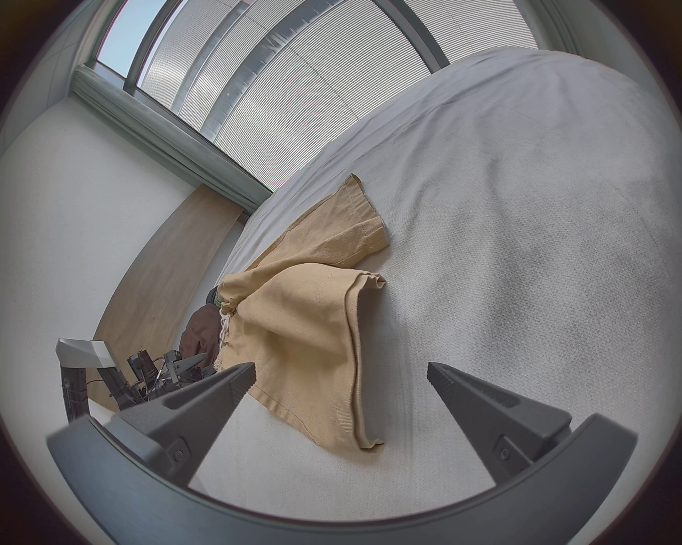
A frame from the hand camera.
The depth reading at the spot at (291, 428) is sixteen centimetres.
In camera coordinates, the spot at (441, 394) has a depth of seven centimetres.
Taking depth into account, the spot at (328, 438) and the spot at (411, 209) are twenty-four centimetres apart.
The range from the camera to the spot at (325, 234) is thirty centimetres.
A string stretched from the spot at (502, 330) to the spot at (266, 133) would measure one hundred thirty-nine centimetres.
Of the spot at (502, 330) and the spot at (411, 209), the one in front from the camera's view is the spot at (502, 330).
